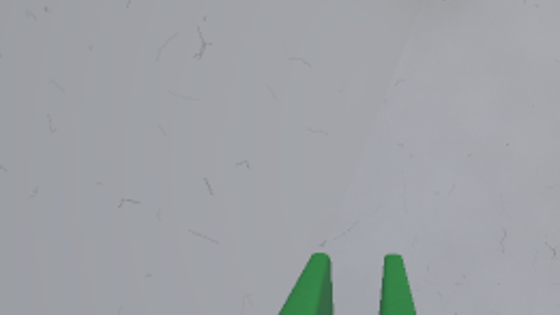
Determine the distance from the surface at (498,157) to the surface at (209,28). (Unit: centimeters) Digits only.
13.9
What's the camera depth reading for the surface at (209,28) (centimeters)? Digits only.
35.4
How far from the camera would you say the surface at (125,198) is (centimeters)? Digits only.
34.8
